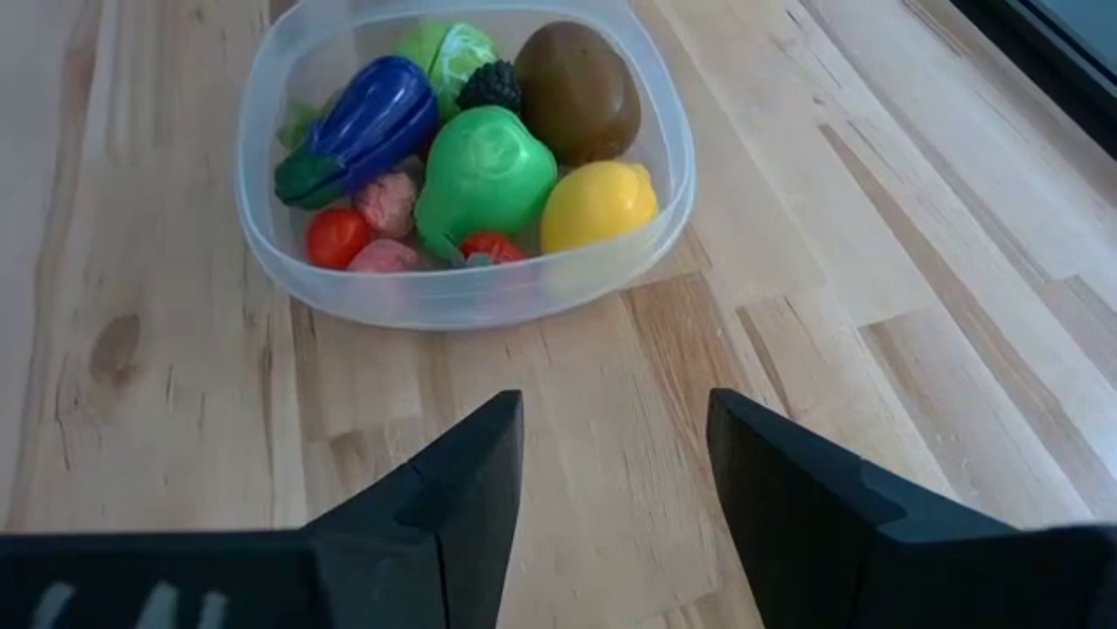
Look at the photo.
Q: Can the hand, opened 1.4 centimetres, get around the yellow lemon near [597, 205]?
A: No
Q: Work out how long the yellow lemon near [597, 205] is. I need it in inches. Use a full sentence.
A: The actual length of the yellow lemon near [597, 205] is close to 1.7 inches.
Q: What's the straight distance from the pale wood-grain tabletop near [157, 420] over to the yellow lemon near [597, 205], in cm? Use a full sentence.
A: A string stretched from the pale wood-grain tabletop near [157, 420] to the yellow lemon near [597, 205] would measure 17.7 centimetres.
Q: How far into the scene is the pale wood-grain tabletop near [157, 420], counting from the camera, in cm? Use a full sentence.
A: The pale wood-grain tabletop near [157, 420] sits 20.3 centimetres from the camera.
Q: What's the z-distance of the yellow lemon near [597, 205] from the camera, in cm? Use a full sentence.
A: Measured from the camera, the yellow lemon near [597, 205] is 20.6 centimetres away.
